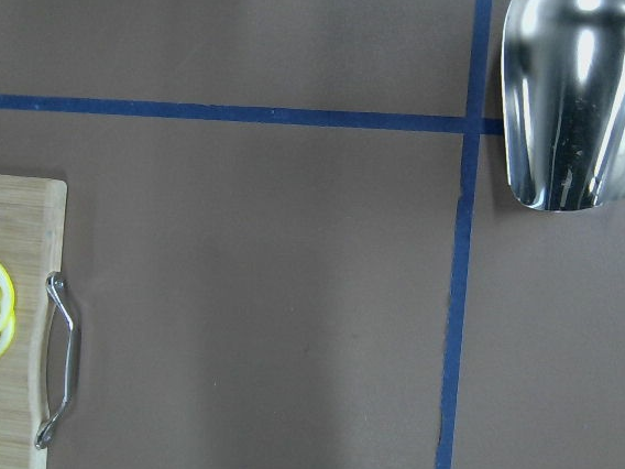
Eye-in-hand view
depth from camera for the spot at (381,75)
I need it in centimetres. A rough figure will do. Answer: 32 cm from the camera.
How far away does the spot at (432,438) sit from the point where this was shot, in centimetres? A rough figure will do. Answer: Somewhere near 33 cm.
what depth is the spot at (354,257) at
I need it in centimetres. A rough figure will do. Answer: 33 cm.
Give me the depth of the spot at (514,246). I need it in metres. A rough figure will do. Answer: 0.32 m from the camera.
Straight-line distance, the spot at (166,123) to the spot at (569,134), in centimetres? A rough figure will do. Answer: My estimate is 25 cm.
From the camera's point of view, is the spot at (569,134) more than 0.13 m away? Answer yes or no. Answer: Yes.
